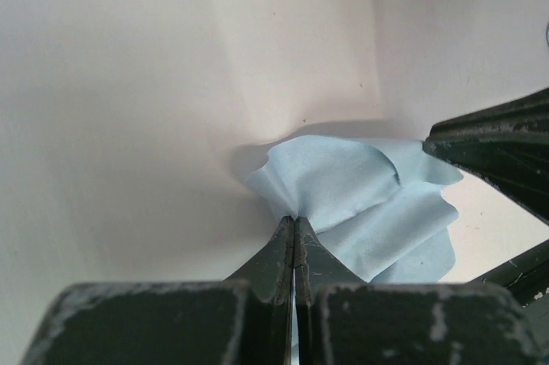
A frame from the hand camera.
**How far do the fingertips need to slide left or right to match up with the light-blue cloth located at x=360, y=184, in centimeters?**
right by 3.2 centimeters

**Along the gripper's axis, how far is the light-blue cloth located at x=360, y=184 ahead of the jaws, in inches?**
0.8 inches

